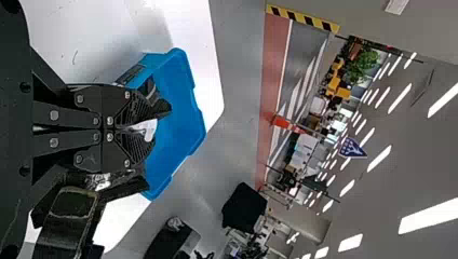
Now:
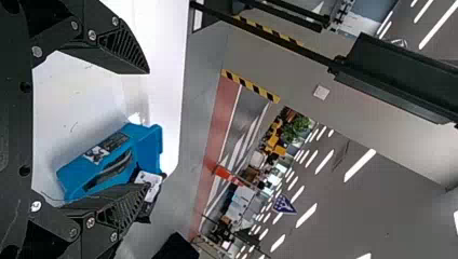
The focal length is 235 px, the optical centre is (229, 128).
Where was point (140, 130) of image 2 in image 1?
[160, 58]
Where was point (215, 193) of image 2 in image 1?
[276, 144]
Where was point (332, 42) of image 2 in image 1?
out of view
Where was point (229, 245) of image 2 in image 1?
[296, 192]
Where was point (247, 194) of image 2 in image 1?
[310, 142]
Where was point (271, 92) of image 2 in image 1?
[328, 20]
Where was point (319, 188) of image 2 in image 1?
[393, 128]
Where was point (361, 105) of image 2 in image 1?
out of view
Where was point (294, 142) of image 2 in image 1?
[359, 82]
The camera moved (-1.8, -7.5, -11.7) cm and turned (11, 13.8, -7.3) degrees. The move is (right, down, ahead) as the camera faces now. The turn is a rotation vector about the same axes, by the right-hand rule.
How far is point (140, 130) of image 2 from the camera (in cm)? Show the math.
In image 1: (160, 58)
Lens distortion: small
With the camera's turn undone = (160, 58) rotated by (-11, -13.8, 7.3) degrees = (105, 88)
Parallax in y = 88 - 130 = -42 px
Pixels from centre = 88 - 128 = -40 px
Depth = (focal length * move down - pixels from centre * move ahead) / parallax = (235 * (-7.5) - (-40) * (-11.7)) / (-42) = (-1762.5 - 468) / (-42) = -2230.5 / (-42) = 53.1 cm
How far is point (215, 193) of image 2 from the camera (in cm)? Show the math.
In image 1: (276, 144)
Lens distortion: small
With the camera's turn undone = (276, 144) rotated by (-11, -13.8, 7.3) degrees = (214, 192)
Parallax in x = 214 - 215 = -1 px, too small to triangulate
Depth by eye ~ 680.5 cm
